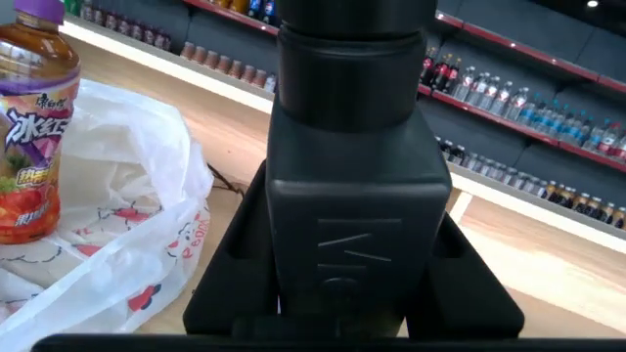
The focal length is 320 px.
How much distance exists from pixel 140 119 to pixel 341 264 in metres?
0.376

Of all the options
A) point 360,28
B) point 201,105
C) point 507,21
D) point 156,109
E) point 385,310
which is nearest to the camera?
point 360,28

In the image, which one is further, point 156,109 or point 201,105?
point 201,105

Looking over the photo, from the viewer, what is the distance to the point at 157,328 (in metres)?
0.265

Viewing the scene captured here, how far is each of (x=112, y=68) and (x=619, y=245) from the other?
851mm

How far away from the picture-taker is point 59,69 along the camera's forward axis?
25.3 centimetres

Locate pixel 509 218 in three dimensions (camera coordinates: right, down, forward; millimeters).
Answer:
(329, 69, 525)

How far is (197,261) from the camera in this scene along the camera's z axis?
0.313m

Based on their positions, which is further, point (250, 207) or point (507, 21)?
point (507, 21)

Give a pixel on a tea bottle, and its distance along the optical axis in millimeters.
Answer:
(28, 127), 253 millimeters

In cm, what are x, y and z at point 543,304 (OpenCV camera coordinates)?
(40.6, 22.4, 55.1)

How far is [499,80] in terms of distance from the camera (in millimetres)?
2418

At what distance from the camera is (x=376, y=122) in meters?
0.066

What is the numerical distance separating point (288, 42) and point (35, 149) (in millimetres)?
305

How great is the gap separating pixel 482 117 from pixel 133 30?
7.382 feet

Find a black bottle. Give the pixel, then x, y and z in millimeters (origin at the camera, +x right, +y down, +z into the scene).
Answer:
[353, 196], at (8, 4, 59)

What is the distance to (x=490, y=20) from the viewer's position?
7.747ft

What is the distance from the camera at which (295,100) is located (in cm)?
6.7

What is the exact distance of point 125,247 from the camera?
0.241m

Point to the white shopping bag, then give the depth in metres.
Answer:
(128, 243), 0.243 metres
